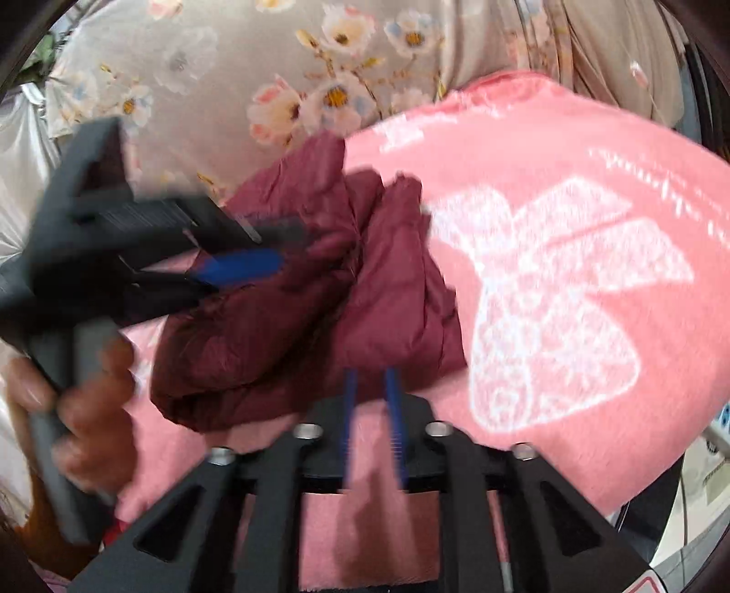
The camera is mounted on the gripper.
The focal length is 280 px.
From the camera, how far is the surface at [160, 146] (m)?
0.581
Of the surface at [510, 324] and the surface at [537, 413], which one is farther from the camera?
surface at [510, 324]
The surface at [387, 331] — depth (m)?
0.156
Need the farther of the surface at [604, 343] and the surface at [347, 118] from the camera.
surface at [347, 118]
what is distance of the surface at [432, 375] to the camera
(Unit: m)
0.160
Compute the norm of the vector from the surface at [387, 331] to the surface at [537, 413]. (Unit: m)
0.096
Now find how far the surface at [347, 118] is from the surface at [432, 375]. (Unit: m)
0.809
